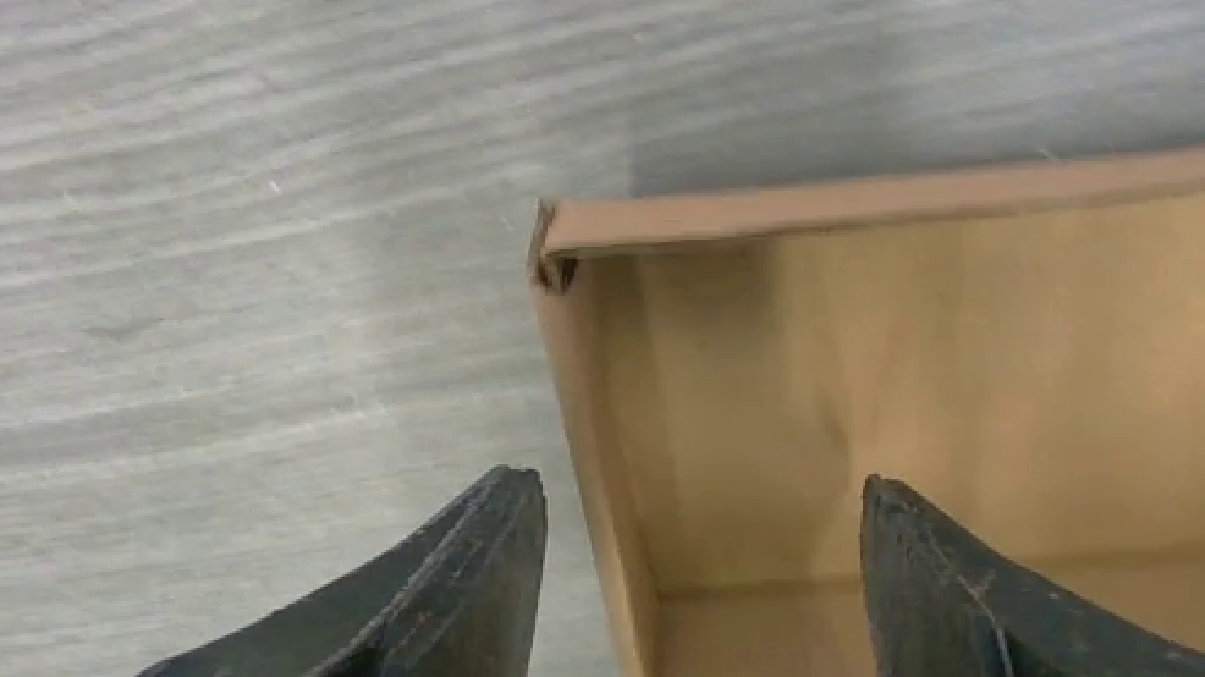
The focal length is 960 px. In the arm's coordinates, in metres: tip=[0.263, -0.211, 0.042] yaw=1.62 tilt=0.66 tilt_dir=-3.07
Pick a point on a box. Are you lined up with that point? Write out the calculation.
Box: at (1125, 362)
Going straight down, the gripper lands at: (705, 457)
Gap right in the image ≈ 0.071 m
Gap up in the image ≈ 0.019 m
Image right, in the arm's axes = (cos(yaw), sin(yaw)) = (cos(1.62), sin(1.62)) = (-0.049, 0.999)
Image up, in the arm's axes = (-sin(yaw), cos(yaw)) = (-0.999, -0.049)
Move = gap right · image right + gap up · image up = 0.071 · (-0.049, 0.999) + 0.019 · (-0.999, -0.049) = (-0.022, 0.070) m
Target = tip + move = (0.263, -0.211) + (-0.022, 0.070) = (0.241, -0.141) m
Distance to move = √((-0.022)² + 0.070²) = 0.073 m
Lined up (within 0.02 m)? 0.073 ≥ 0.02, so no
